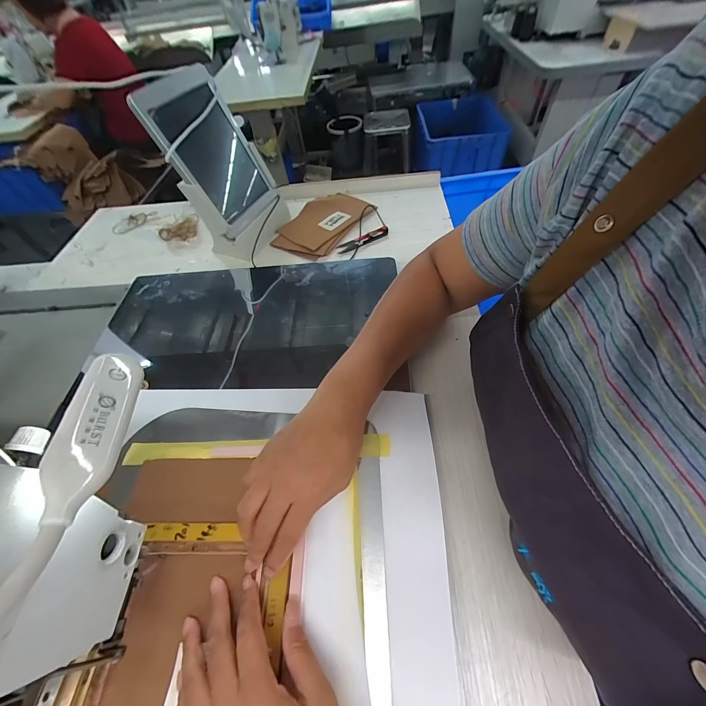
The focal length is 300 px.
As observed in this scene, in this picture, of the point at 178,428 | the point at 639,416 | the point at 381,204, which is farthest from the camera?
the point at 381,204

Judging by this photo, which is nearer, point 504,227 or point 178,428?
point 504,227

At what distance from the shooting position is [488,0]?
5.885 feet

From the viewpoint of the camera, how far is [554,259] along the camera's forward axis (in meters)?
0.224

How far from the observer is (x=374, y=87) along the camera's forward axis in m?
2.002

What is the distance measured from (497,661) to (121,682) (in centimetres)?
29.5

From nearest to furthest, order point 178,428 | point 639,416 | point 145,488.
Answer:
point 639,416, point 145,488, point 178,428

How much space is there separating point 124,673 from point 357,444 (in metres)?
0.254

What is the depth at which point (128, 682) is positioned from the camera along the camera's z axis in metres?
0.234

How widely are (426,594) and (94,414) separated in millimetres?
283

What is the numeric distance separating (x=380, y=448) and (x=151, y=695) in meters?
0.262

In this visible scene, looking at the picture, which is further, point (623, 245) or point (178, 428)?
point (178, 428)

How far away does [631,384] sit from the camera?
17.5 cm

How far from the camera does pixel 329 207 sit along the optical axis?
2.010ft

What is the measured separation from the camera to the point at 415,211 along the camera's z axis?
590mm

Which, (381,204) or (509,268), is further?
(381,204)

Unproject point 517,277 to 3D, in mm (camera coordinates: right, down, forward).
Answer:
(161, -75, 294)

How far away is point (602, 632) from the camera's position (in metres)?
0.169

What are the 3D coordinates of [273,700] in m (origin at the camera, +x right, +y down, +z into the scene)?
(-0.051, 0.223, 0.191)

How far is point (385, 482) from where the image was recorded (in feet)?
1.005

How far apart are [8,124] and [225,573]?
2.352 m

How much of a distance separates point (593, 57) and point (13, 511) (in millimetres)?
2260

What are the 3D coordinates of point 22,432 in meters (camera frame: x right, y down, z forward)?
(-0.227, 0.054, 0.205)
